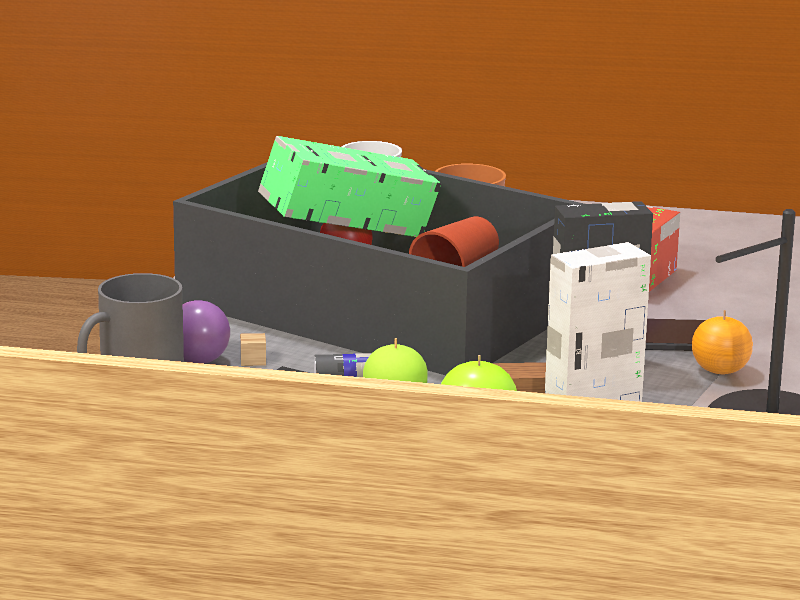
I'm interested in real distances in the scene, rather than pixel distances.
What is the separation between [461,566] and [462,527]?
36 mm

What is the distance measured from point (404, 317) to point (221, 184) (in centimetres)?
31.5

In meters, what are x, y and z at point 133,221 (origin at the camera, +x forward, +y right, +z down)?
(5.004, -0.607, -0.179)

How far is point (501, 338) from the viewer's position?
232.1 cm

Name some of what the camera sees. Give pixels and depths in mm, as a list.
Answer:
- ball (204, 332): 2261 mm
- box (598, 322): 2131 mm

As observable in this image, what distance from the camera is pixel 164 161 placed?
494.6 centimetres

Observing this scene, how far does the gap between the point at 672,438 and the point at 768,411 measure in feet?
1.555

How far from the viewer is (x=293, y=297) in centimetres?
236.5

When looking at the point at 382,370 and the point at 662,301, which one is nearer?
the point at 382,370

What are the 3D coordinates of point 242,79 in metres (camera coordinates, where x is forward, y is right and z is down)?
(4.862, -0.348, -0.488)

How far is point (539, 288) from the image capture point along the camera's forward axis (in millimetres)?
2371

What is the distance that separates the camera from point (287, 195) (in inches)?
93.86

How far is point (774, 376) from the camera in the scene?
7.060 feet

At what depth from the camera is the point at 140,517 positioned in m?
1.829

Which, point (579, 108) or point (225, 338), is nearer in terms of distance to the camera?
point (225, 338)

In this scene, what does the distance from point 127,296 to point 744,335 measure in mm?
637

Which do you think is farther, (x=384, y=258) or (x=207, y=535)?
(x=384, y=258)

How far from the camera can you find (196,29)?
4.829 metres
